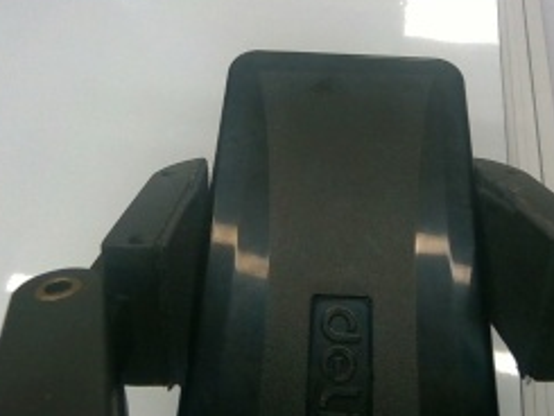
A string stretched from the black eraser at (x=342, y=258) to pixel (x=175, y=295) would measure twenty-eight millimetres.
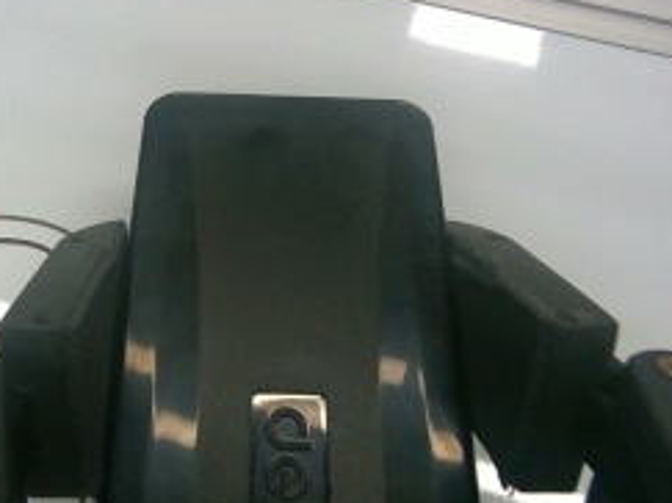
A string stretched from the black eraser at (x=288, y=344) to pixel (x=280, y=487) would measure nineteen millimetres.
